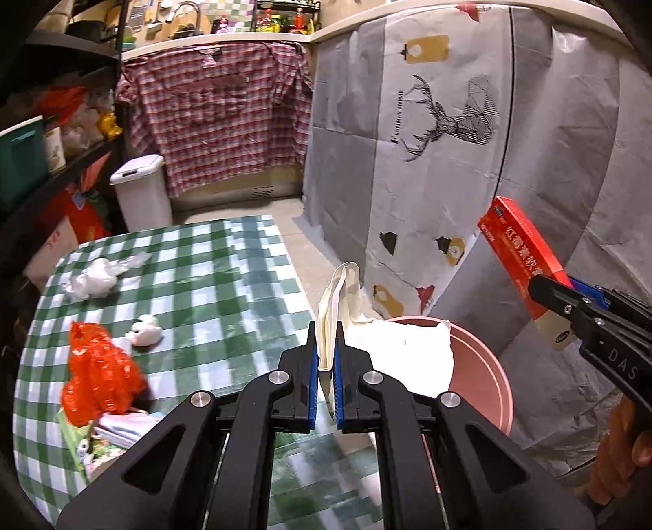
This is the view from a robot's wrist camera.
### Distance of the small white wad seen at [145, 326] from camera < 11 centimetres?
No

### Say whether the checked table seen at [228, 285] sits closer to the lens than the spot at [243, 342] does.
No

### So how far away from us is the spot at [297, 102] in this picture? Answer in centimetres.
Depth: 89.0 centimetres.

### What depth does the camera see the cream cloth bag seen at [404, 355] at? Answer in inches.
Looks like 6.3 inches.

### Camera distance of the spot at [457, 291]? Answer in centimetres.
37.4 centimetres.

